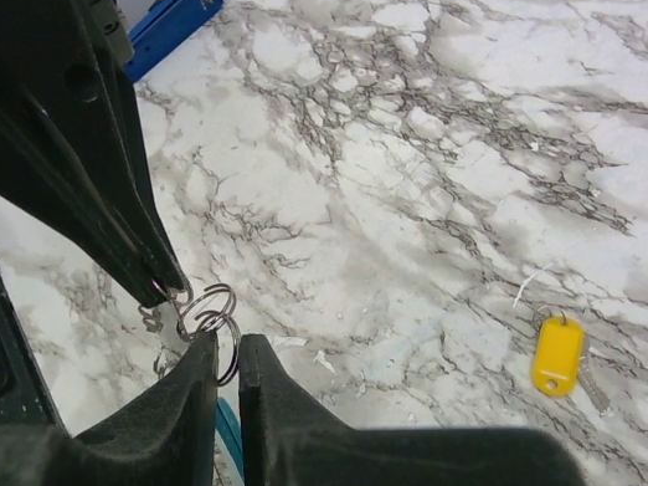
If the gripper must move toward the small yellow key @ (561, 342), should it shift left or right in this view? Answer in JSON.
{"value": "right"}
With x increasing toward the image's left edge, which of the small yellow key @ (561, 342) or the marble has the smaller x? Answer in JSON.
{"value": "the small yellow key"}
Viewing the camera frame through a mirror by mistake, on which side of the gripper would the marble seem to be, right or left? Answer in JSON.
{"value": "left"}
